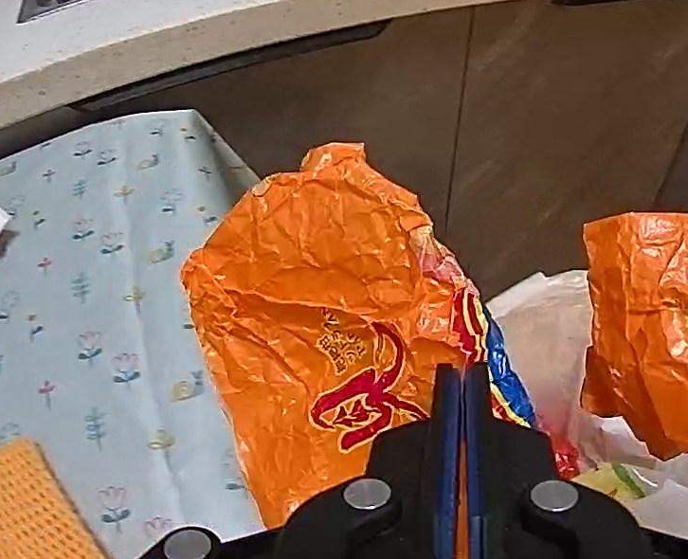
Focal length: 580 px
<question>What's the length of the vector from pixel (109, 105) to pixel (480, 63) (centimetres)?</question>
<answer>39.4 centimeters</answer>
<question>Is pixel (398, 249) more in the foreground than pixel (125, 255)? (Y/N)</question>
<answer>Y</answer>
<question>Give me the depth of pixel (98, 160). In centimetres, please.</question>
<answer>42.4 centimeters</answer>
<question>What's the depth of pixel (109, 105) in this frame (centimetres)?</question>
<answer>45.7 centimeters</answer>
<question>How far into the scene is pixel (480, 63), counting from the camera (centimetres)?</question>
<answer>60.2 centimeters</answer>
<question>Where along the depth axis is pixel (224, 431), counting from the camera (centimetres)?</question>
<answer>28.2 centimeters</answer>
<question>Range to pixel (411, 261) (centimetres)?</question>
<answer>14.1 centimeters</answer>
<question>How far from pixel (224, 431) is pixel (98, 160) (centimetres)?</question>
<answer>25.4 centimeters</answer>
